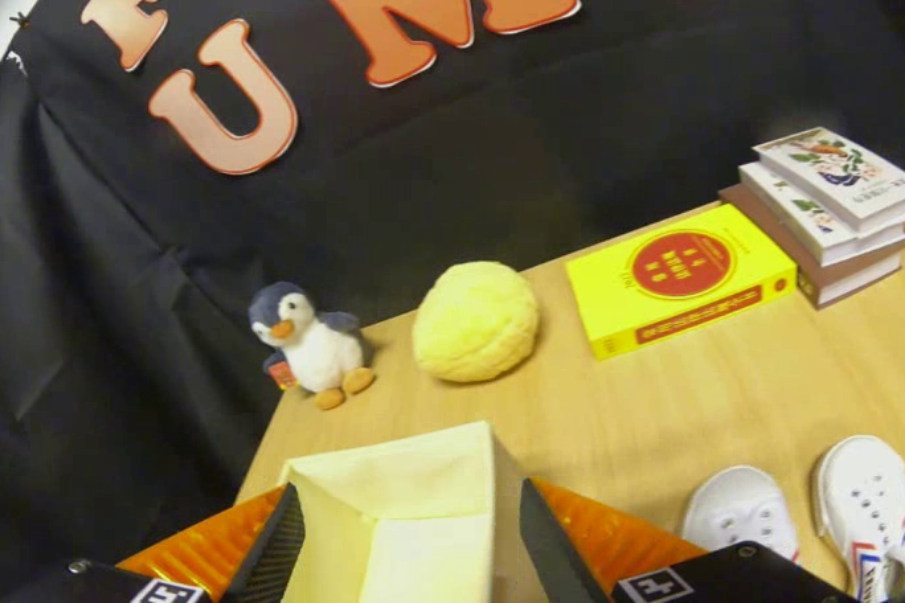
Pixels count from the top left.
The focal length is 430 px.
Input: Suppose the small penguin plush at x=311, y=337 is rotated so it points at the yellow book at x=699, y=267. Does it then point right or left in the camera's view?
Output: right
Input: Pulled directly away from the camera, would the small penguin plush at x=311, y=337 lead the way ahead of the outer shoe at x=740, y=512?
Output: yes
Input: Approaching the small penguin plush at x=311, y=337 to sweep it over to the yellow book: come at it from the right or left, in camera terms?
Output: left
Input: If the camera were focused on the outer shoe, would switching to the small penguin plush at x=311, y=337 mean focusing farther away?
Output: yes
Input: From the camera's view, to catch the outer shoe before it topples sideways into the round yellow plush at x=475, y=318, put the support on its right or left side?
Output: left
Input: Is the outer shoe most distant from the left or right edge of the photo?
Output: left
